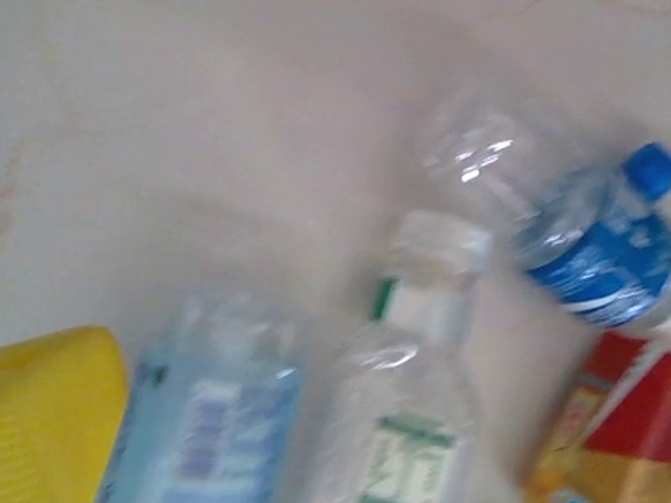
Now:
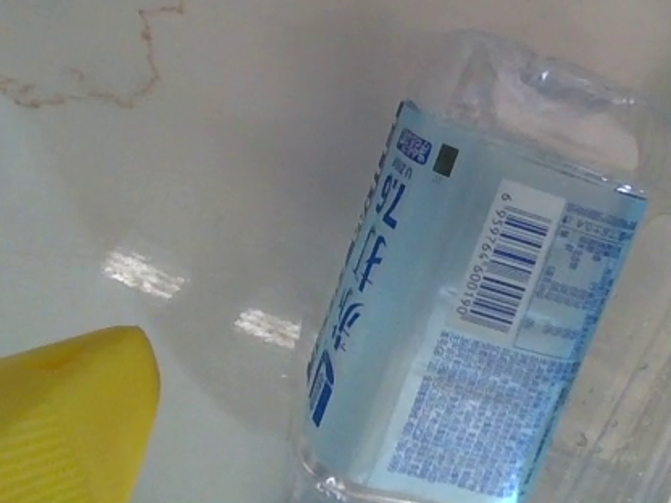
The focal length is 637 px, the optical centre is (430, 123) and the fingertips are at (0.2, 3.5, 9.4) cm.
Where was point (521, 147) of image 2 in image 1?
[211, 357]
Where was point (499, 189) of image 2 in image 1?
[196, 387]
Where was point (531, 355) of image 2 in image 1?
[228, 493]
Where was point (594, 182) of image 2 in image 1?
[260, 370]
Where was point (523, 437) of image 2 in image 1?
out of view
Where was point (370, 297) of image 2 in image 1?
[120, 475]
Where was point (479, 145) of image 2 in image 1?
[182, 362]
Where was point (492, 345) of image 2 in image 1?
[199, 493]
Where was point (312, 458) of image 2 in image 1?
out of view
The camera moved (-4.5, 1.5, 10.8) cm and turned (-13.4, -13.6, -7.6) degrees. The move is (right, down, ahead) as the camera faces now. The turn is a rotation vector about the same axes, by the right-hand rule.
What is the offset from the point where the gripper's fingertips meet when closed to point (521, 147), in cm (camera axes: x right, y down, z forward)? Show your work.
Match in image 1: (211, 357)
Lens distortion: small
With the camera's turn undone = (211, 357) rotated by (13.4, 13.6, 7.6) degrees = (360, 173)
Parallax in x = 360 - 521 = -161 px
Pixels from centre = 360 - 430 = -70 px
Depth = (focal length * move right - pixels from centre * move ahead) / parallax = (637 * (-4.5) - (-70) * 10.8) / (-161) = (-2866.5 - (-756)) / (-161) = -2110.5 / (-161) = 13.1 cm
Right of the camera = (x - centre x) * depth / focal length = (521 - 430) * 13.1 / 637 = 1.9 cm
Down from the camera = (y - centre y) * depth / focal length = (147 - 123) * 13.1 / 637 = 0.5 cm
Offset = (right, down, depth) - fingertips = (1.9, 0.5, 13.1) - (0.2, 3.5, 9.4) = (1.7, -3.0, 3.7) cm
Between the fingers? no
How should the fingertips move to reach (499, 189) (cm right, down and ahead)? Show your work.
Match in image 1: (196, 387)
Lens distortion: small
With the camera's turn undone = (196, 387) rotated by (13.4, 13.6, 7.6) degrees = (346, 196)
Parallax in x = 346 - 499 = -153 px
Pixels from centre = 346 - 430 = -84 px
Depth = (focal length * move right - pixels from centre * move ahead) / parallax = (637 * (-4.5) - (-84) * 10.8) / (-153) = (-2866.5 - (-907.2)) / (-153) = -1959.3 / (-153) = 12.8 cm
Right of the camera = (x - centre x) * depth / focal length = (499 - 430) * 12.8 / 637 = 1.4 cm
Down from the camera = (y - centre y) * depth / focal length = (189 - 123) * 12.8 / 637 = 1.3 cm
Offset = (right, down, depth) - fingertips = (1.4, 1.3, 12.8) - (0.2, 3.5, 9.4) = (1.2, -2.2, 3.4) cm
Between the fingers? no
